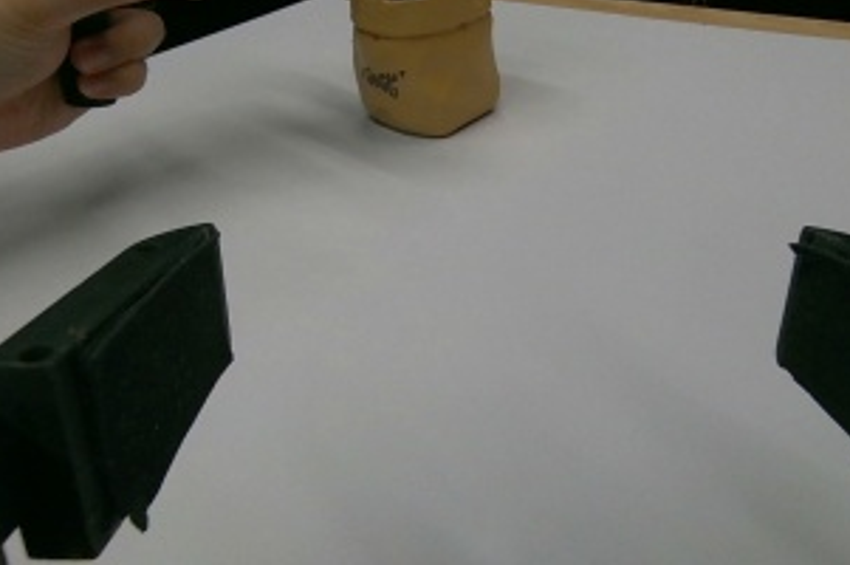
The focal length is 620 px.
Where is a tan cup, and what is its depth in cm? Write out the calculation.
Position in the image: (425, 69)
Edges: (353, 58), (493, 43)
Size in pixels = √((493 - 353)² + (58 - 43)²) = 141 px
True size ≈ 7.8 cm
Depth = focal length · true size / size in pixels = 620 · 7.8 / 141 = 34.3 cm
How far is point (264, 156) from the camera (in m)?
0.348
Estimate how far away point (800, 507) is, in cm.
14.8
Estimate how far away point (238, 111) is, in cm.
40.8
